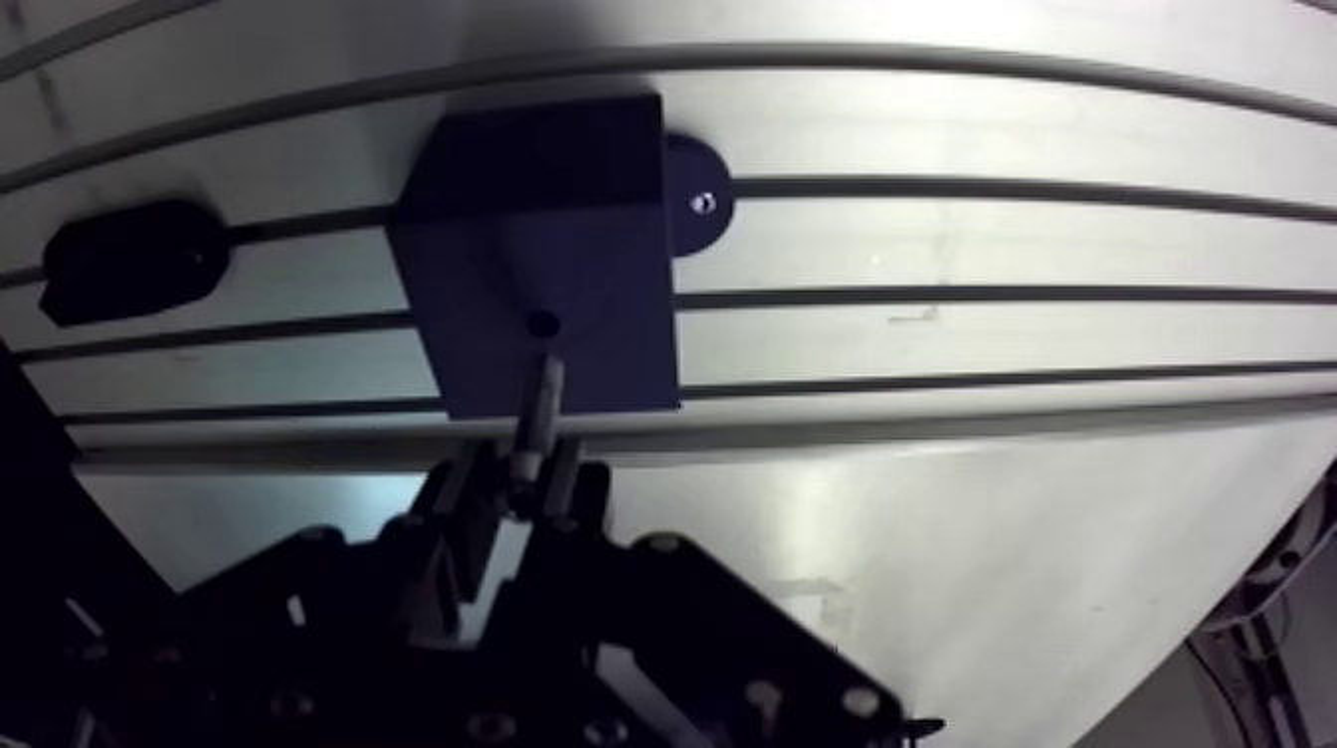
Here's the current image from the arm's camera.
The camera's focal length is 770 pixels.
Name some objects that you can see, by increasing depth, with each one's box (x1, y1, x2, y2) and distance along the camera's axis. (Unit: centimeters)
black plastic part: [386, 94, 680, 420]; 19.2 cm
black plastic part: [40, 199, 233, 326]; 25.3 cm

